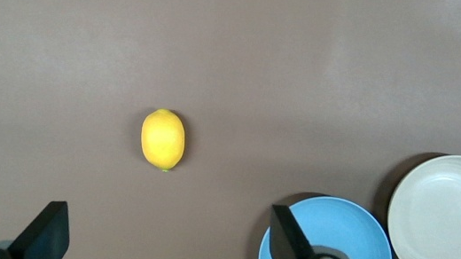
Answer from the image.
Question: Are the gripper fingertips closer than 20 centimetres to the lemon @ (x=162, y=128)? (yes/no)
Answer: no

